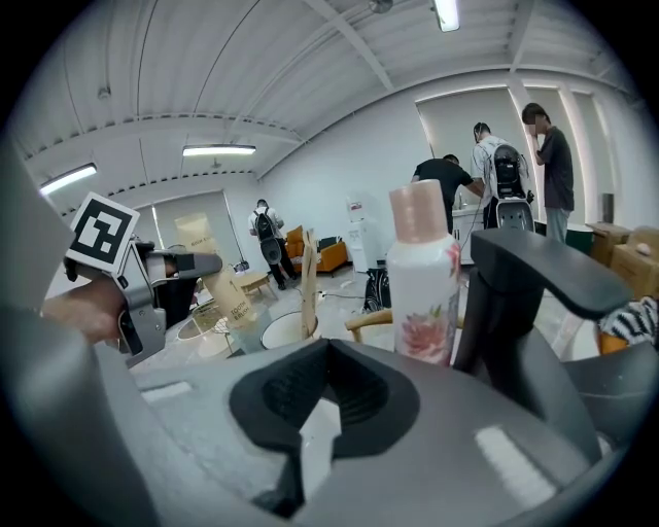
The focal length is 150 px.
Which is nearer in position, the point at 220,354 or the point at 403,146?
the point at 220,354

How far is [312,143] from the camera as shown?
275.9 cm

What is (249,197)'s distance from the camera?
12.935 ft

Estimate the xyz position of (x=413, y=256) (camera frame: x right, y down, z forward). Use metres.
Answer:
(0.043, -0.003, 0.075)

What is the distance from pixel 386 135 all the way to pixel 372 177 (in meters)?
0.740

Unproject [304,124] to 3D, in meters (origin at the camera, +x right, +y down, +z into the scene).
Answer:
(-0.510, -2.664, 2.371)

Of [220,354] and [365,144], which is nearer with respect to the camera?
[220,354]

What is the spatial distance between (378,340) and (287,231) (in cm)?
365.3

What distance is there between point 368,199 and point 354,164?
2.242 feet

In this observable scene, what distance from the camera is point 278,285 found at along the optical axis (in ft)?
9.472

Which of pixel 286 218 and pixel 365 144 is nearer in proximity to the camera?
pixel 365 144

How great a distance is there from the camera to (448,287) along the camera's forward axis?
7.0 centimetres

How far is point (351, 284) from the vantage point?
2333mm

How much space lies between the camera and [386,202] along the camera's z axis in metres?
2.411

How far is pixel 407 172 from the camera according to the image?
206.1 centimetres

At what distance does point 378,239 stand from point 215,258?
2.740 metres

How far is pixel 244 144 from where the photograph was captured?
7.924ft
